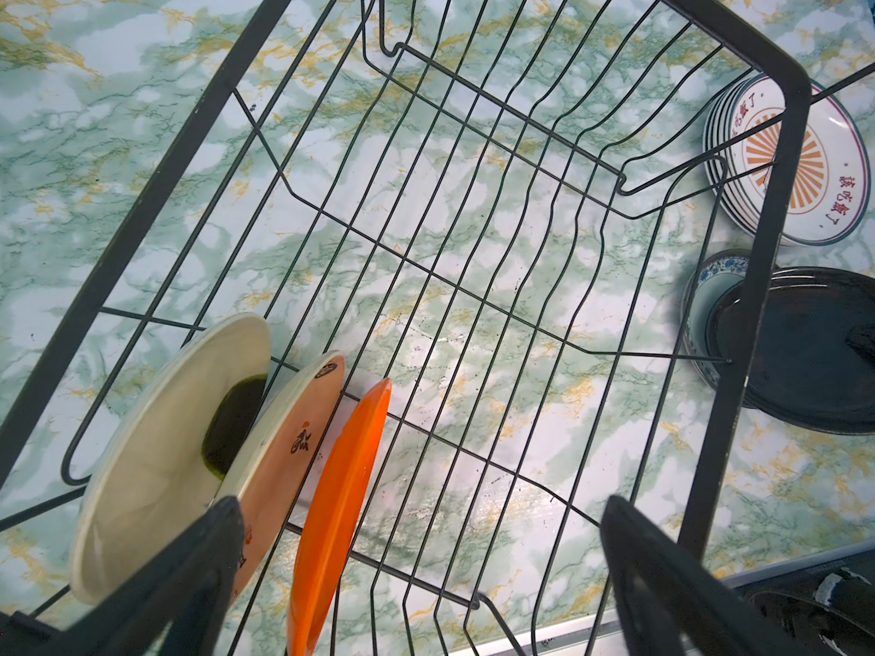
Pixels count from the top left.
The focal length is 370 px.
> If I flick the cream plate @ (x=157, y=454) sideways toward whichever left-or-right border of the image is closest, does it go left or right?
left
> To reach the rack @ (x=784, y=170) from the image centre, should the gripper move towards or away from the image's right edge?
towards
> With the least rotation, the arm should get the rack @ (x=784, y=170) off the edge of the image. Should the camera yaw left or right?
left
